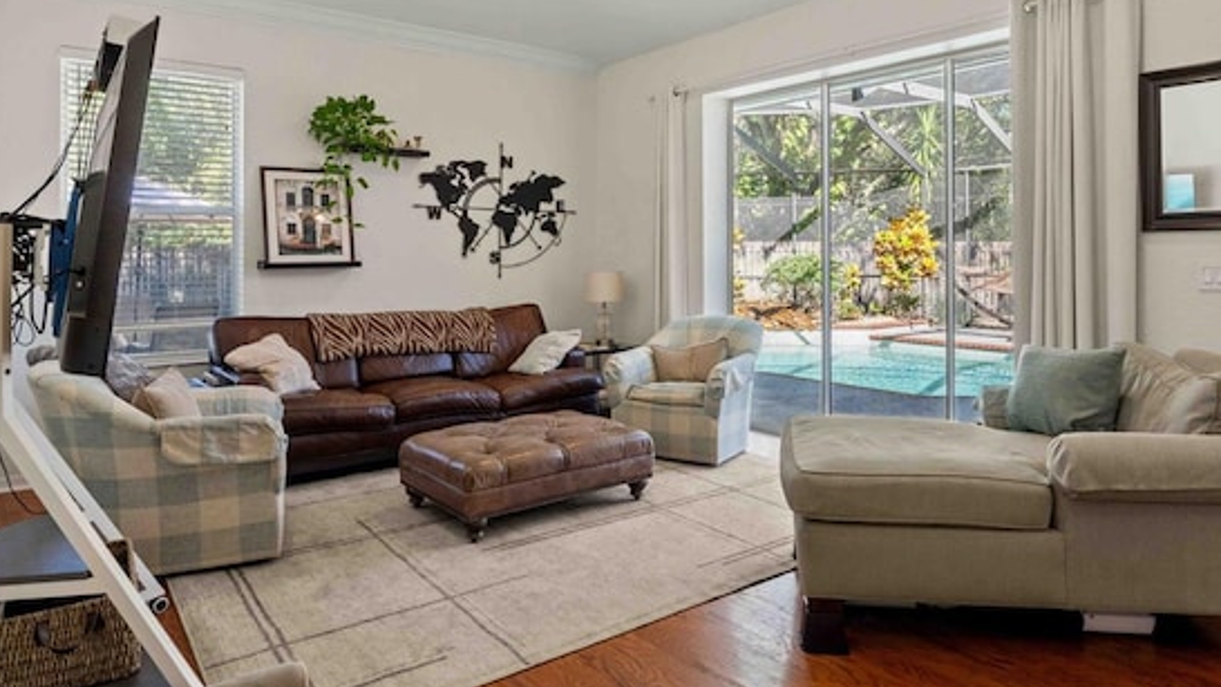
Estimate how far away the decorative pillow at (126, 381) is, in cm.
340.6
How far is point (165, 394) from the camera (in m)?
3.137
